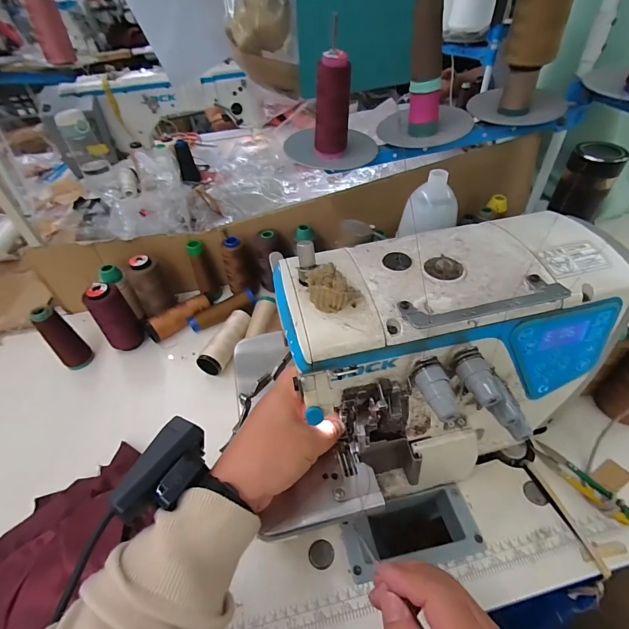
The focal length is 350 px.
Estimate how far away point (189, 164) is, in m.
0.890
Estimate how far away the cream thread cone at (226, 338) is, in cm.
52.7
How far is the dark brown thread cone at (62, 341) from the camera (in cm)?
50.8
